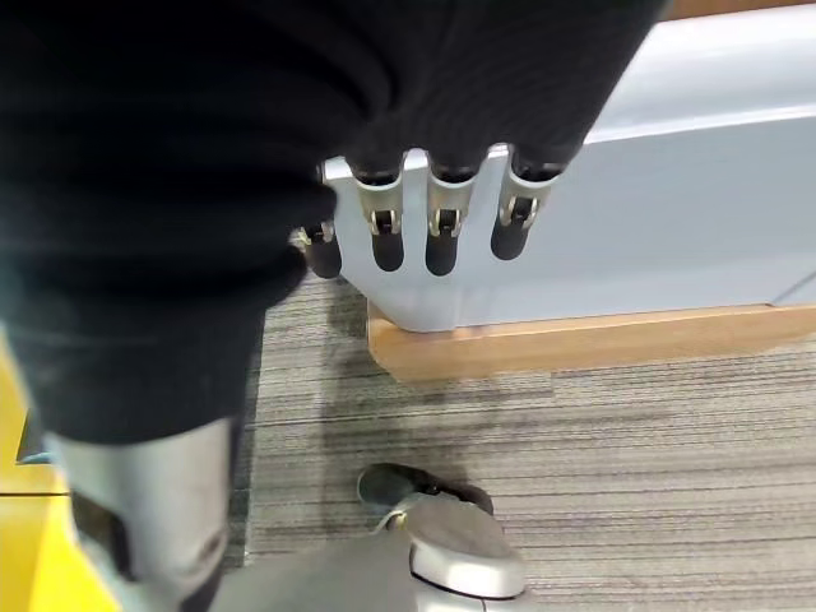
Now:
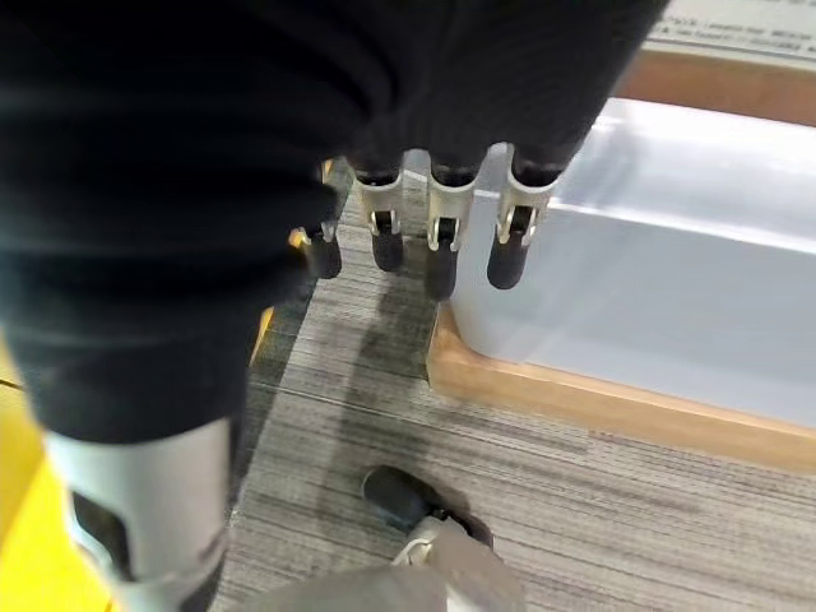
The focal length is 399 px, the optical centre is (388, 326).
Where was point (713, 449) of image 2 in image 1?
[663, 355]
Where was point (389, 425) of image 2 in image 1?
[368, 425]
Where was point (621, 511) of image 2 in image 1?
[600, 437]
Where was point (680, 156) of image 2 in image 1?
hidden
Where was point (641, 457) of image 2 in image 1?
[604, 381]
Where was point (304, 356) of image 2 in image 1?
[271, 387]
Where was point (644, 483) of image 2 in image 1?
[613, 405]
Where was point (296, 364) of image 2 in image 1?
[266, 396]
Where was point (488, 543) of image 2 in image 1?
[485, 504]
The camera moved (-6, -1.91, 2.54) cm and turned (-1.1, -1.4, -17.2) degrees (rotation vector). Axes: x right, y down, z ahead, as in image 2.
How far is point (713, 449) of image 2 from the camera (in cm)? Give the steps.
In image 1: (663, 355)
Lens distortion: small
Without the rotation = (663, 355) rotated by (1.1, 1.4, 17.2) degrees = (656, 430)
Shift in x = 656 - 713 = -57 px
Pixels from centre = 656 - 388 = 268 px
Depth = (focal length × move right - pixels from centre × move ahead) / shift = (399 × (-6) - 268 × 2.54) / (-57) = (-2394 - 680.72) / (-57) = -3074.72 / (-57) = 53.9 cm
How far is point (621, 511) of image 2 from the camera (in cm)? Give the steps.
In image 1: (600, 437)
Lens distortion: small
Without the rotation = (600, 437) rotated by (1.1, 1.4, 17.2) degrees = (569, 490)
Shift in x = 569 - 621 = -52 px
Pixels from centre = 569 - 388 = 181 px
Depth = (focal length × move right - pixels from centre × move ahead) / shift = (399 × (-6) - 181 × 2.54) / (-52) = (-2394 - 459.74) / (-52) = -2853.74 / (-52) = 54.9 cm
